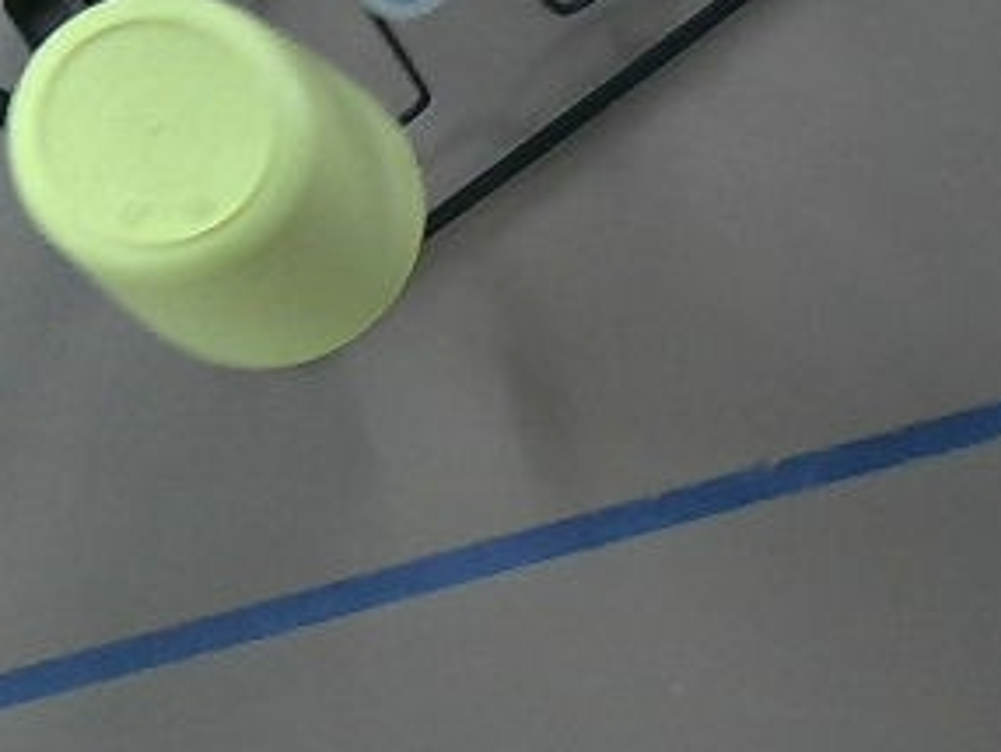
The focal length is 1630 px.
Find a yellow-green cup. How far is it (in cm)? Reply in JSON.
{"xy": [215, 176], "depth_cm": 30.1}
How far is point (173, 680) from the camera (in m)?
0.45
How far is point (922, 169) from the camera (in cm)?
44.4
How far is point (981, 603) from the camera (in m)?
0.43
